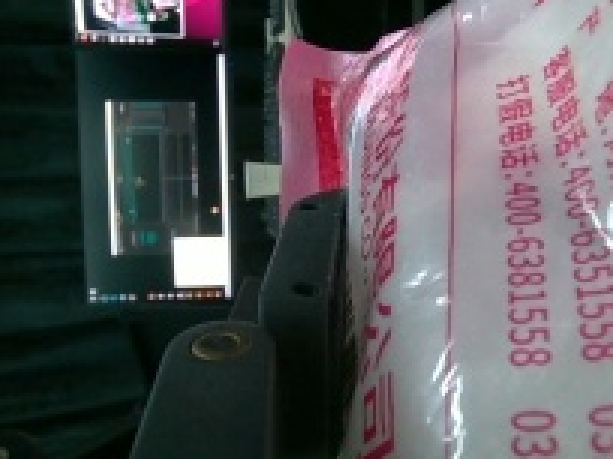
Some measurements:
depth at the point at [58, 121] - 84 inches
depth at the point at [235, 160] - 68 inches
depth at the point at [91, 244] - 69 inches
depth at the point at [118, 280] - 70 inches
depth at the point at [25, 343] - 85 inches
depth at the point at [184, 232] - 69 inches
